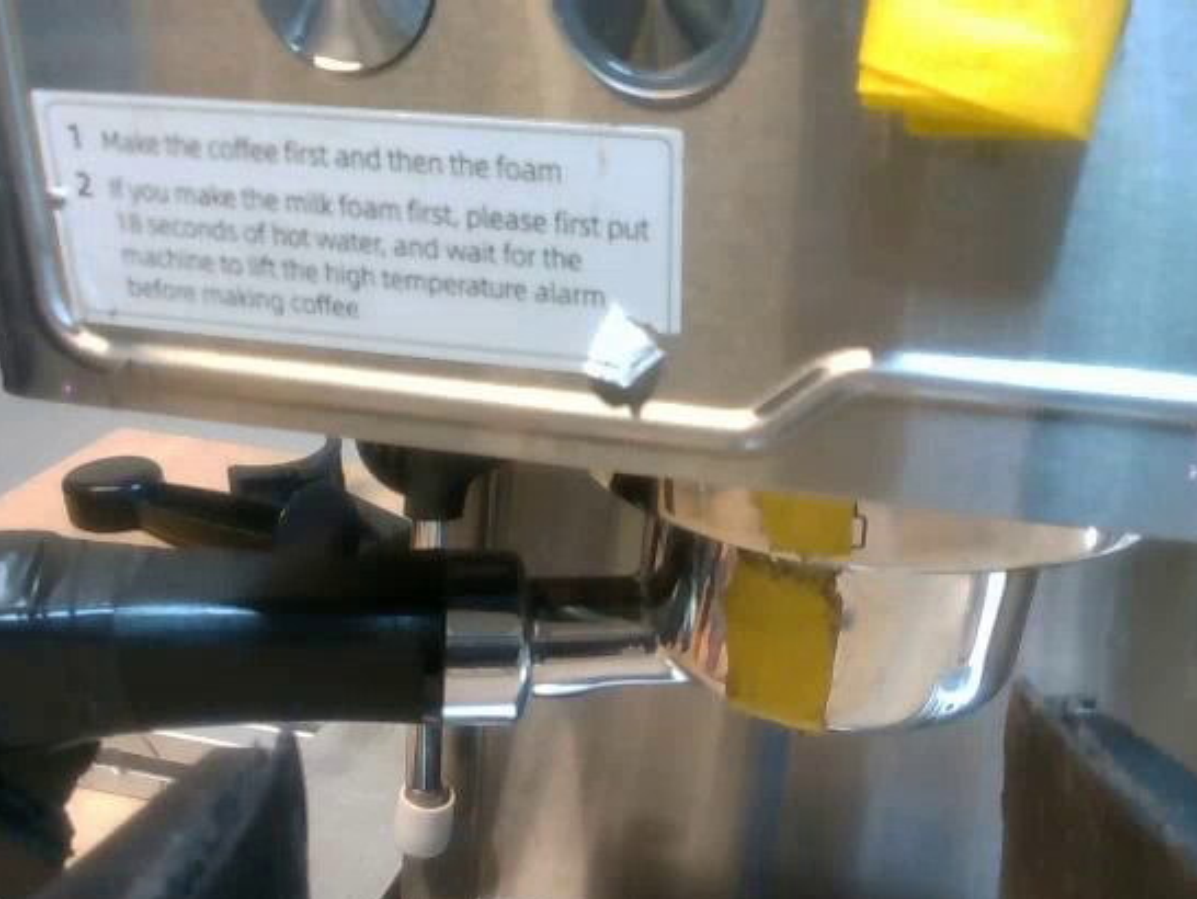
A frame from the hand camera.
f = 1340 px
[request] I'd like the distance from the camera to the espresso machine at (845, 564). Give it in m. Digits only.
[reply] 0.177
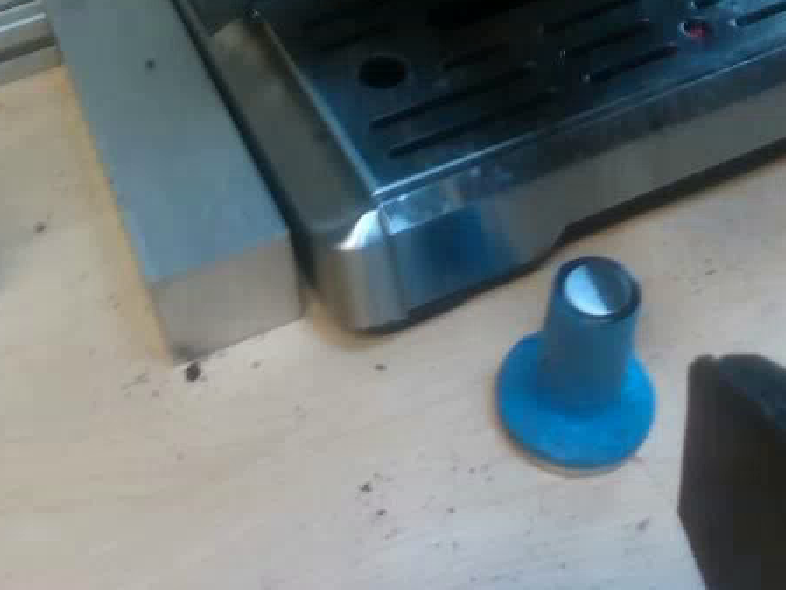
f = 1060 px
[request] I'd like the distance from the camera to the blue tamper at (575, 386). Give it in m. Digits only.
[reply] 0.329
